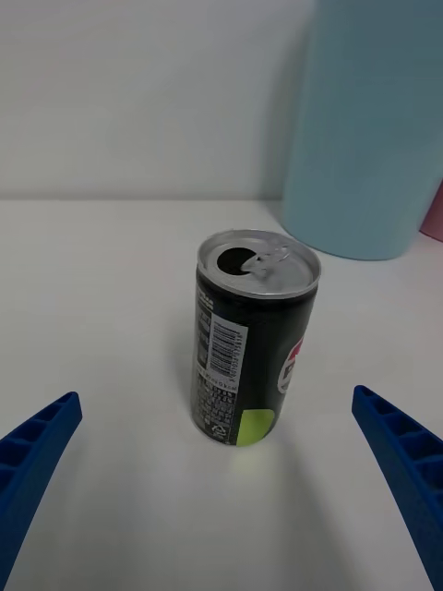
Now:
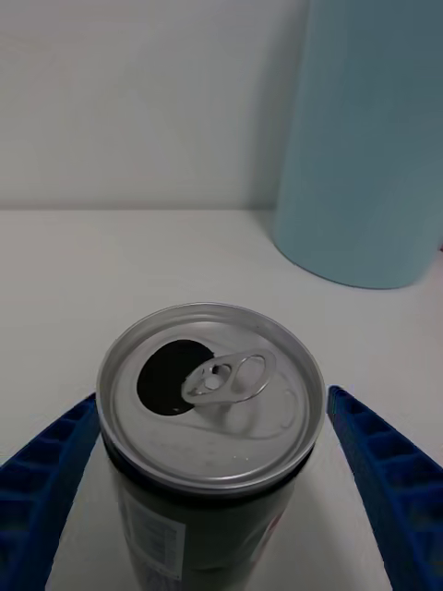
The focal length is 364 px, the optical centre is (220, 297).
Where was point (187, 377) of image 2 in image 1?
[243, 263]
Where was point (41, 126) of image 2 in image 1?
[90, 130]
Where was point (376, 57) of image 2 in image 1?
[361, 75]
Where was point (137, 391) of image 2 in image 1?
[217, 265]
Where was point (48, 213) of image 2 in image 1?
[92, 203]
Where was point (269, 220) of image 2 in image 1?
[277, 208]
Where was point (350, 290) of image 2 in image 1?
[345, 261]
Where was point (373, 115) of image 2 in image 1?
[360, 118]
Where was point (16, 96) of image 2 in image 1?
[72, 106]
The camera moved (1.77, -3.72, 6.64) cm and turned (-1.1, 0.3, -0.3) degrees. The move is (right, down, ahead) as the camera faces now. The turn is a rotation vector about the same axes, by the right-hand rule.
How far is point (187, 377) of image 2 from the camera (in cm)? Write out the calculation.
In image 1: (243, 263)
Lens distortion: small
With the camera's turn undone = (243, 263) rotated by (1.1, -0.3, 0.3) degrees = (241, 256)
Parallax in y = 256 - 377 = -121 px
Pixels from centre = 256 - 297 = -41 px
Depth = (focal length * move down - pixels from centre * move ahead) / parallax = (364 * (-3.72) - (-41) * 6.64) / (-121) = (-1354.08 - (-272.24)) / (-121) = -1081.84 / (-121) = 8.9 cm
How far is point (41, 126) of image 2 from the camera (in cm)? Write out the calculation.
In image 1: (90, 130)
Lens distortion: small
With the camera's turn undone = (90, 130) rotated by (1.1, -0.3, 0.3) degrees = (88, 120)
Parallax in x = 88 - 41 = 47 px
Pixels from centre = 88 - 220 = -132 px
Depth = (focal length * move right - pixels from centre * move ahead) / parallax = (364 * 1.77 - (-132) * 6.64) / 47 = (644.28 - (-876.48)) / 47 = 1520.76 / 47 = 32.4 cm
